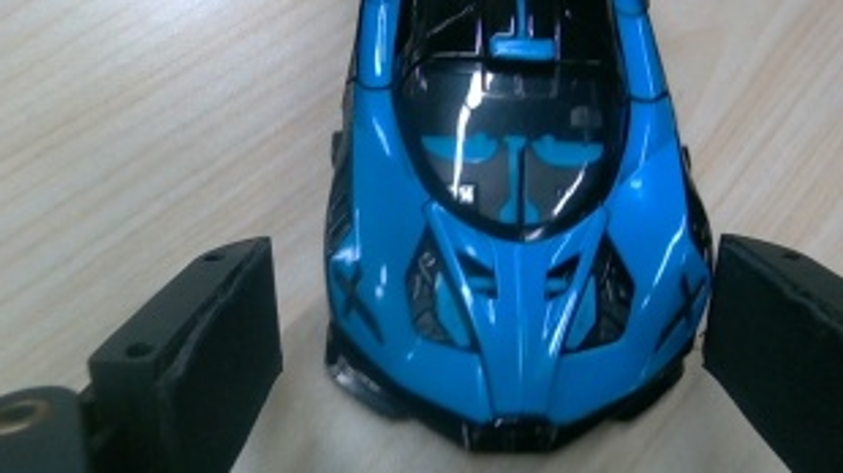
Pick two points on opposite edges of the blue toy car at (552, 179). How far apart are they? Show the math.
Physical size ≈ 6.4 cm
Edge pixels: (335, 179), (689, 179)
Apparent size = 689 − 335 = 354 px
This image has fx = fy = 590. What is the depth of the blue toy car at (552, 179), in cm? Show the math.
Distance from the camera = focal length × physical size ÷ apparent size = 590 × 6.4 ÷ 354 = 10.7 cm
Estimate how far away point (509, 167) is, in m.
0.10
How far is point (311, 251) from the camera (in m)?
0.12
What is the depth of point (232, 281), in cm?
7.7
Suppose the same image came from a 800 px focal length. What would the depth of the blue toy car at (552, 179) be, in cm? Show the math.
Distance from the camera = focal length × physical size ÷ apparent size = 800 × 6.4 ÷ 354 = 14.5 cm
